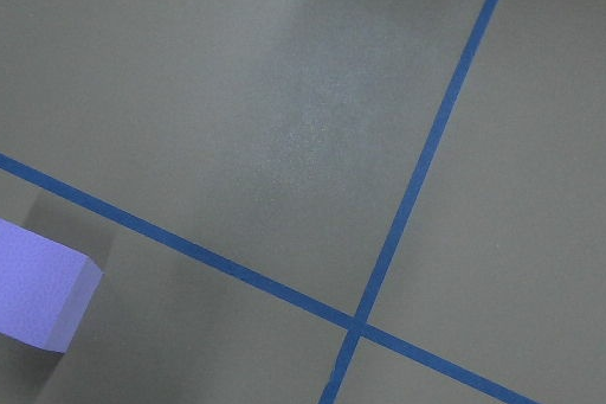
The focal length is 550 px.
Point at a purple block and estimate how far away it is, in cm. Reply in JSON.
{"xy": [27, 287], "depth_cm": 32.1}
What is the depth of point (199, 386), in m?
0.379
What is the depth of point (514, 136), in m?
0.441
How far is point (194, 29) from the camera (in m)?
0.428
